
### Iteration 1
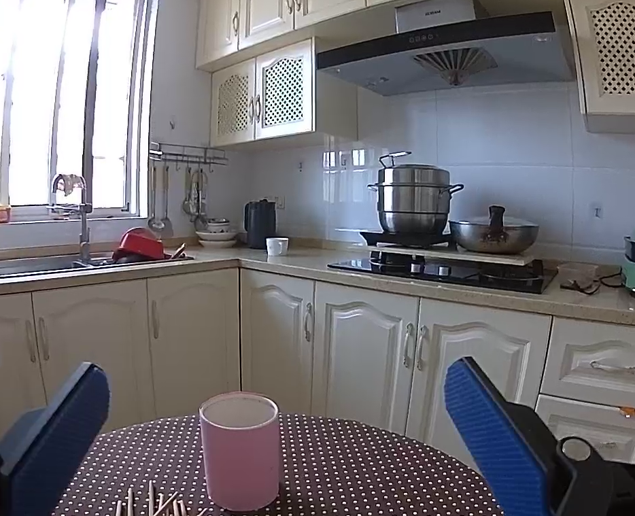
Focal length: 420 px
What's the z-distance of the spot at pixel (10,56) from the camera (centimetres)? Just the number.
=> 136
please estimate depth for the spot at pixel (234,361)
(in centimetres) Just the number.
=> 176
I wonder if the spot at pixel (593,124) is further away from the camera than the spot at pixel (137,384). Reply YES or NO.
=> NO
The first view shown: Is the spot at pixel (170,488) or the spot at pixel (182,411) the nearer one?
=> spot at pixel (170,488)

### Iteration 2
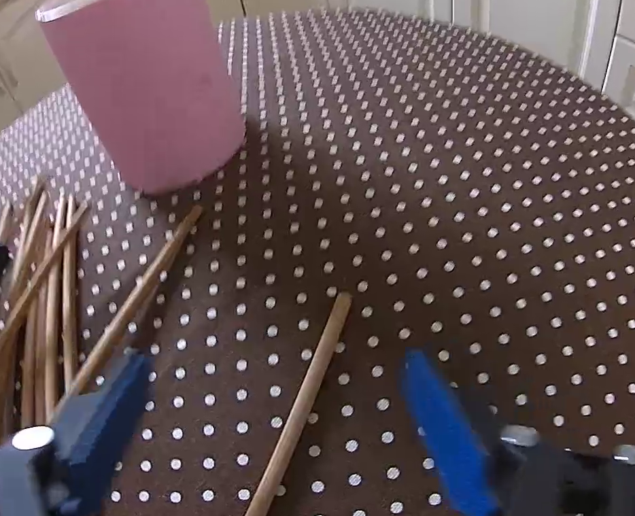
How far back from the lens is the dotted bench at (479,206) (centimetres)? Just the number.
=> 18
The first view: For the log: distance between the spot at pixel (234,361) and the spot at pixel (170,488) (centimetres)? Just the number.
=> 138
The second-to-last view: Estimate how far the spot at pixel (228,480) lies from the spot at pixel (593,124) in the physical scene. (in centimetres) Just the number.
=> 148
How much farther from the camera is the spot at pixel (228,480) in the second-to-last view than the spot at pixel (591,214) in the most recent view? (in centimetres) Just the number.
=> 21
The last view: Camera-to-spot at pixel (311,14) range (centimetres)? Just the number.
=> 33
